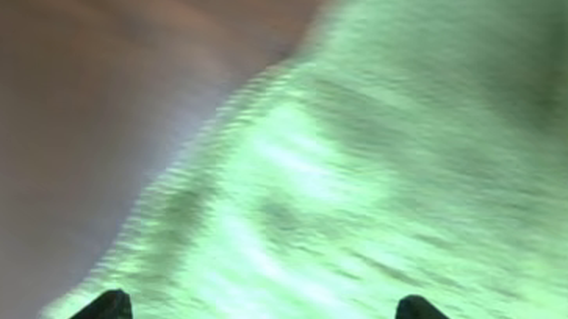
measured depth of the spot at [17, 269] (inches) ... 7.8
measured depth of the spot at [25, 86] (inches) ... 7.3
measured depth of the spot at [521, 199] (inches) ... 6.0
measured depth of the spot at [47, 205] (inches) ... 7.5
